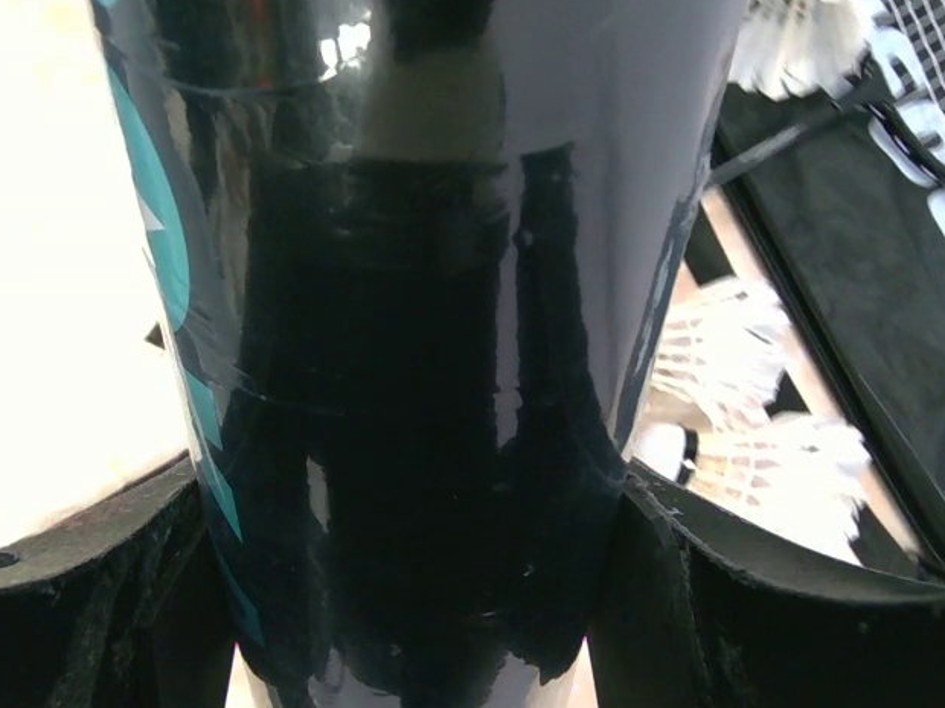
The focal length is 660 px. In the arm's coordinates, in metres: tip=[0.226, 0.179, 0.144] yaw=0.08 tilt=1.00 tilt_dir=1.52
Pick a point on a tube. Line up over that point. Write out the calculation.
Tube: pixel (418, 140)
Spot straight below the gripper: (417, 437)
Offset right in the picture ≈ -0.018 m
Offset up in the picture ≈ 0.026 m
Picture right, in the arm's axes = (cos(yaw), sin(yaw)) = (cos(0.08), sin(0.08)) = (0.997, 0.080)
Picture up, in the arm's axes = (-sin(yaw), cos(yaw)) = (-0.080, 0.997)
Move = offset right · picture right + offset up · picture up = -0.018 · (0.997, 0.080) + 0.026 · (-0.080, 0.997) = (-0.020, 0.024) m
New position = tip + move = (0.226, 0.179) + (-0.020, 0.024) = (0.206, 0.203) m
Length of the move = √((-0.020)² + 0.024²) = 0.031 m
Lined up before moving (within 0.02 m)? 0.031 ≥ 0.02, so no
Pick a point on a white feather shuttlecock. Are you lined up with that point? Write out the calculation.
White feather shuttlecock: pixel (723, 341)
Spot straight below the gripper: (417, 437)
Offset right in the picture ≈ 0.138 m
Offset up in the picture ≈ 0.037 m
Picture right, in the arm's axes = (cos(yaw), sin(yaw)) = (cos(0.08), sin(0.08)) = (0.997, 0.080)
Picture up, in the arm's axes = (-sin(yaw), cos(yaw)) = (-0.080, 0.997)
Move = offset right · picture right + offset up · picture up = 0.138 · (0.997, 0.080) + 0.037 · (-0.080, 0.997) = (0.135, 0.048) m
New position = tip + move = (0.226, 0.179) + (0.135, 0.048) = (0.361, 0.227) m
Length of the move = √(0.135² + 0.048²) = 0.143 m
Lined up (within 0.02 m)? 0.143 ≥ 0.02, so no
